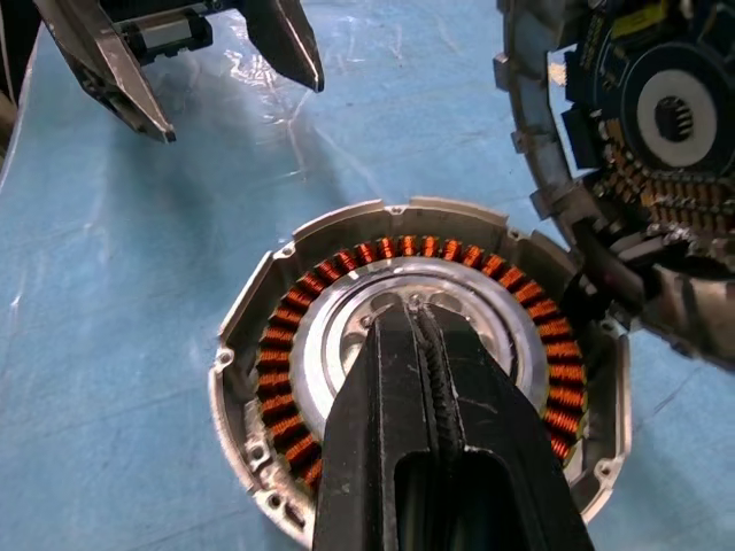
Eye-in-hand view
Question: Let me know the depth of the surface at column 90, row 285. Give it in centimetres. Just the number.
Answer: 16.2

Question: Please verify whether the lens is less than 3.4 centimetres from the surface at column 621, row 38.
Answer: no

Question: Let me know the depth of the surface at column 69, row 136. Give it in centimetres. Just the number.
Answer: 22.0

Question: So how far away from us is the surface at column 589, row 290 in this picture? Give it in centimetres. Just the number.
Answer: 11.0

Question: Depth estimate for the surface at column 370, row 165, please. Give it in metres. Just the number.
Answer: 0.197

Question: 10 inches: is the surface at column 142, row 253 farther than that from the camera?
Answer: no

